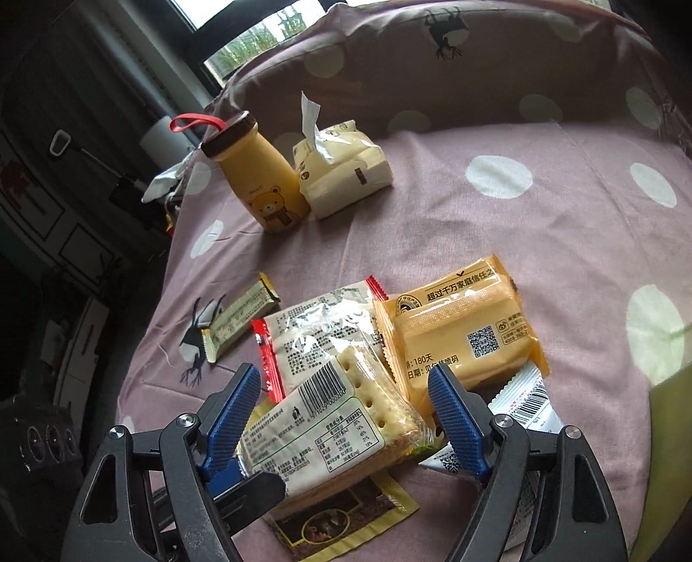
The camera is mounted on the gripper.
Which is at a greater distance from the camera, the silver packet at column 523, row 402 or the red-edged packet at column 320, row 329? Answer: The more distant is the red-edged packet.
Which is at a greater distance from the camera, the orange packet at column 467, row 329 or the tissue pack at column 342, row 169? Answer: The more distant is the tissue pack.
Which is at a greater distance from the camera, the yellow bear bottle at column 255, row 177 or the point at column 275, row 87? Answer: The more distant is the point at column 275, row 87.
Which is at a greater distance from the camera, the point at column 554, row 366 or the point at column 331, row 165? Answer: The more distant is the point at column 331, row 165.
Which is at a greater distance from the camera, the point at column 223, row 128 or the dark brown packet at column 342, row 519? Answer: The more distant is the point at column 223, row 128.
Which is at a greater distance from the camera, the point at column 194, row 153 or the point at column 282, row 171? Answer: The more distant is the point at column 194, row 153.
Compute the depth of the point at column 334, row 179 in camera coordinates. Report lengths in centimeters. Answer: I'd say 23 centimetres.
